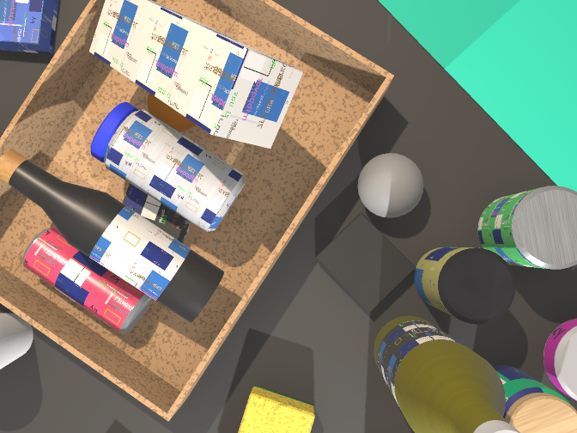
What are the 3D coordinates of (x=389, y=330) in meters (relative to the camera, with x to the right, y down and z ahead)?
(0.103, 0.116, 0.572)

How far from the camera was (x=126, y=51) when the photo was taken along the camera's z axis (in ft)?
1.64

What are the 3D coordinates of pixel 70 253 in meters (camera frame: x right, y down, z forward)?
(-0.227, 0.039, 0.576)

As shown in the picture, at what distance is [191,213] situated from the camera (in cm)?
53.5

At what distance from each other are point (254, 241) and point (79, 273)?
7.32 inches

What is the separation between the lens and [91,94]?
2.070 ft

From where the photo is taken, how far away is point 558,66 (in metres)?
1.26

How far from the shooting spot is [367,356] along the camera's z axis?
1.992ft

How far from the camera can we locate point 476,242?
60.9cm

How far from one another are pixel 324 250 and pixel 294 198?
0.07 metres

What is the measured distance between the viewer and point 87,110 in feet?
2.07

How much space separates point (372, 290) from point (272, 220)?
131 mm

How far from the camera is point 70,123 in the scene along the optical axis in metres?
0.63

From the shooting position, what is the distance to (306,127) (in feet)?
2.03

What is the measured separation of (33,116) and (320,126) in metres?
0.30

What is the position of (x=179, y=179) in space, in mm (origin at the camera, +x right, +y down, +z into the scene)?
(-103, -34, 523)

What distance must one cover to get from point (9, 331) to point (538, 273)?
1.832 feet
